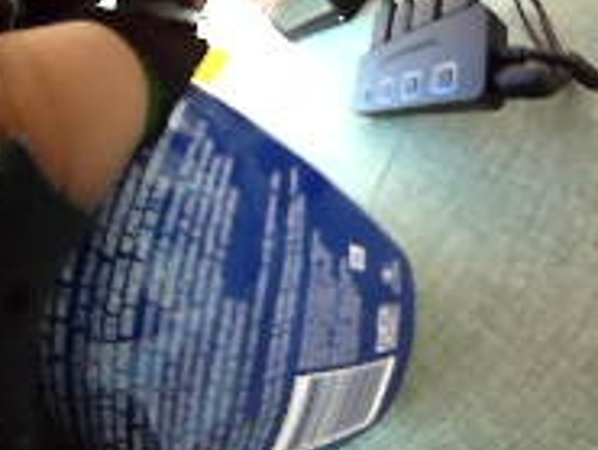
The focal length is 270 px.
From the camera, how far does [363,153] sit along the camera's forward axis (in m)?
0.148

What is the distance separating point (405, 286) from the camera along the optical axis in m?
0.107

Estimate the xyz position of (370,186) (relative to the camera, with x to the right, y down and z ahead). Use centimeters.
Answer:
(3.8, -2.0, 13.8)

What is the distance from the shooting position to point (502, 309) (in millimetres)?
78

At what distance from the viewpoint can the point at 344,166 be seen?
15.5cm

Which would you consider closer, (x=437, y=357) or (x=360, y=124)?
(x=437, y=357)

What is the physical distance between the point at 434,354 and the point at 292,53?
0.325 m

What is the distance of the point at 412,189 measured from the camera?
120 millimetres

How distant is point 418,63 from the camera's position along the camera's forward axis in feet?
0.314

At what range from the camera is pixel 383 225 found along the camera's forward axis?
0.126 metres

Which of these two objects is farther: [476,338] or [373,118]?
[373,118]

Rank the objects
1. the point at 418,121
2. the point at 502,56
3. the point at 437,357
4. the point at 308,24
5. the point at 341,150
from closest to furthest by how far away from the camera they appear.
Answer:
1. the point at 502,56
2. the point at 437,357
3. the point at 418,121
4. the point at 341,150
5. the point at 308,24

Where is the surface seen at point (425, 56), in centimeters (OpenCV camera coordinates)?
(5.6, -7.3, 9.2)

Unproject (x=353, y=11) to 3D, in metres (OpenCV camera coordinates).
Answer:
(0.057, -0.232, 0.220)

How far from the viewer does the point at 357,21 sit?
0.206 metres

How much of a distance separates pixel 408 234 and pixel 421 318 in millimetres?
38

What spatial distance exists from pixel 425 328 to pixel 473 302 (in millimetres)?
22

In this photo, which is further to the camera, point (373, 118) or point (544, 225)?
point (373, 118)

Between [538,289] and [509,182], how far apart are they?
4.4 cm

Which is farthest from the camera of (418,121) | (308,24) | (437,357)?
(308,24)

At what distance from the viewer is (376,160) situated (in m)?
0.140

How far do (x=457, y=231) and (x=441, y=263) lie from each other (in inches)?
0.60

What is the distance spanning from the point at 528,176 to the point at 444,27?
0.073 meters
